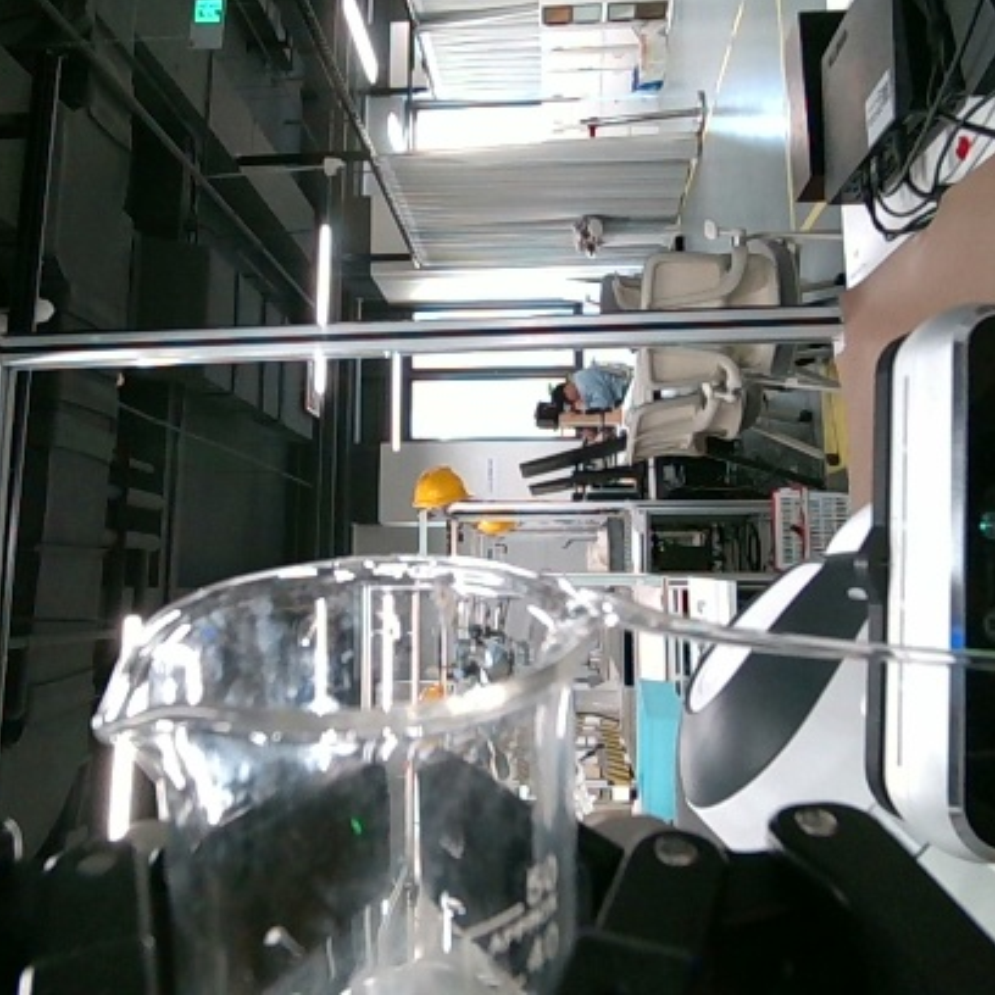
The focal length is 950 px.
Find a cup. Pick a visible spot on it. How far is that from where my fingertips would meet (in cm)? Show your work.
Where the fingertips would meet: pixel (411, 757), depth ≈ 16.4 cm
Cup: pixel (347, 725), depth ≈ 9.9 cm
Forward = object depth - fingertip depth = 9.9 - 16.4 = -6.5 cm
Right of the fingertips ≈ -0.3 cm
Down from the fingertips ≈ -2.7 cm
Total distance = sqrt(forward^2 + right^2 + down^2) = sqrt((-6.5)^2 + (-0.3)^2 + (-2.7)^2) = 7.0 cm
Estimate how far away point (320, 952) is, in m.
0.094
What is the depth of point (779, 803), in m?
0.276
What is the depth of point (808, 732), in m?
0.266
